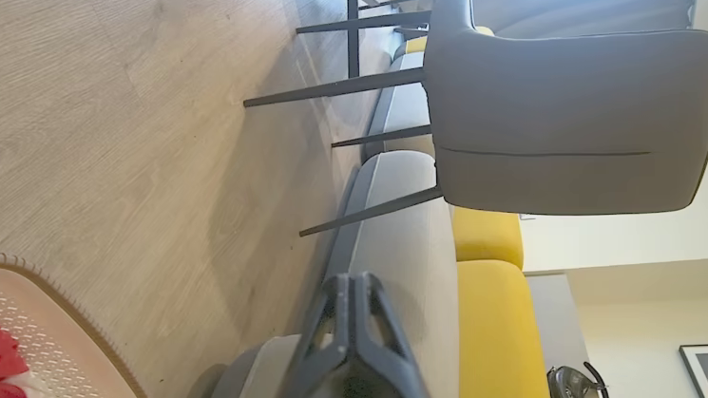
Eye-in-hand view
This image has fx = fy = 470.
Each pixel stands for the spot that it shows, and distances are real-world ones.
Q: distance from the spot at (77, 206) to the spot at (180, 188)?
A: approximately 219 millimetres
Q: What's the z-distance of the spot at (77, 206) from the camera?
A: approximately 606 millimetres
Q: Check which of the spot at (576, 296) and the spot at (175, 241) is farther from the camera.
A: the spot at (576, 296)
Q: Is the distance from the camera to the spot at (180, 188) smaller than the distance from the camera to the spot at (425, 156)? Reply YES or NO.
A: YES
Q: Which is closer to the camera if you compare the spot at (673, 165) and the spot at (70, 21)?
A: the spot at (70, 21)
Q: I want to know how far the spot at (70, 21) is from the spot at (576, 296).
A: approximately 2603 millimetres
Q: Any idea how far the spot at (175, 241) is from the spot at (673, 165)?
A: approximately 941 millimetres
